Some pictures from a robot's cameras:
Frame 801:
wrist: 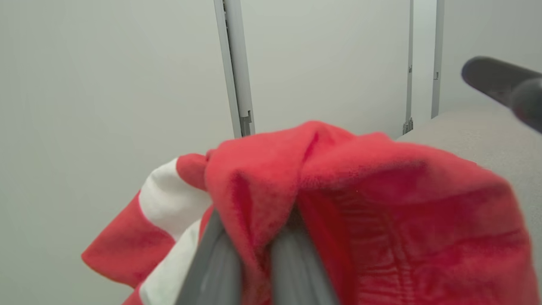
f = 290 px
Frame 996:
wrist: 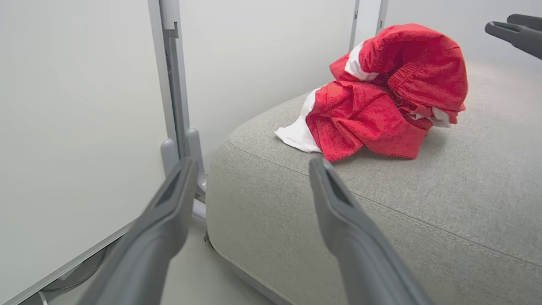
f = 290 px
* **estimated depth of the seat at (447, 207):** 0.323 m.
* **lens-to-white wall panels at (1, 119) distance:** 0.416 m.
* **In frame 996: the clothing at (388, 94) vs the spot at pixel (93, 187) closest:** The clothing at (388, 94).
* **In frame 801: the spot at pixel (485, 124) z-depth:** 0.881 m.
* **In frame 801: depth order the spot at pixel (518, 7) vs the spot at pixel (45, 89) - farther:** The spot at pixel (518, 7).
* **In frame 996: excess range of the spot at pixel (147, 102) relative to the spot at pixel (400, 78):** 0.255 m.
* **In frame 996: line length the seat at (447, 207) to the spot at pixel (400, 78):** 0.162 m.
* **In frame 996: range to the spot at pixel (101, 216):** 0.606 m.
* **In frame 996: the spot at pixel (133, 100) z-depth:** 0.594 m.
